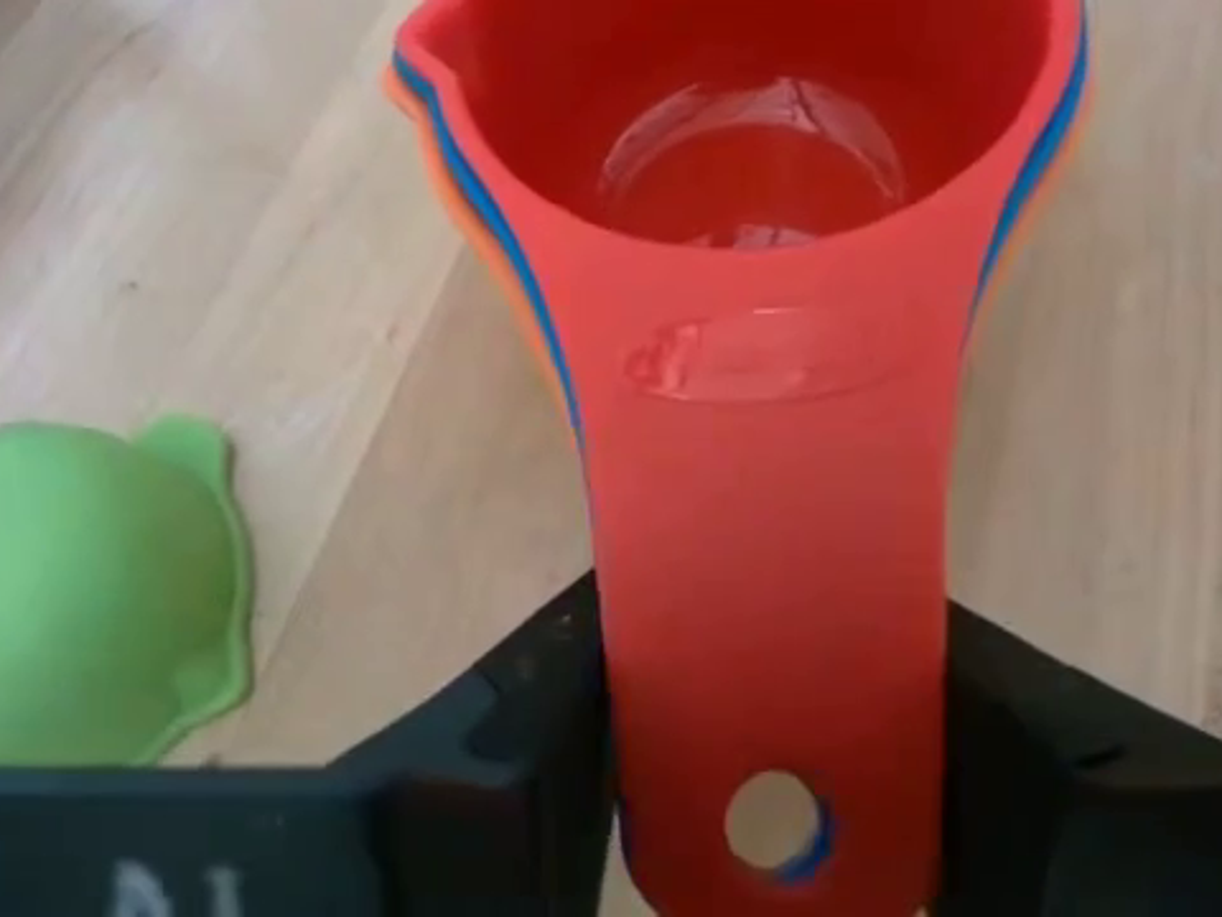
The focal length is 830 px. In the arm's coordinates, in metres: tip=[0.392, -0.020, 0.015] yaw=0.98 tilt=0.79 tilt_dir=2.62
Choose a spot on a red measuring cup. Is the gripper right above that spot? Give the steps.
Red measuring cup: at (739, 169)
Going straight down, the gripper lands at: (734, 610)
Gap right in the picture ≈ 0.003 m
Gap up in the picture ≈ 0.071 m
Picture right, in the arm's axes = (cos(yaw), sin(yaw)) = (cos(0.98), sin(0.98)) = (0.557, 0.830)
Picture up, in the arm's axes = (-sin(yaw), cos(yaw)) = (-0.830, 0.557)
Move = gap right × picture right + gap up × picture up = 0.003 × (0.557, 0.830) + 0.071 × (-0.830, 0.557) = (-0.057, 0.042) m
New position = tip + move = (0.392, -0.020) + (-0.057, 0.042) = (0.335, 0.022) m
Length of the move = √((-0.057)² + 0.042²) = 0.071 m
Lined up (within 0.02 m)? 0.071 ≥ 0.02, so no
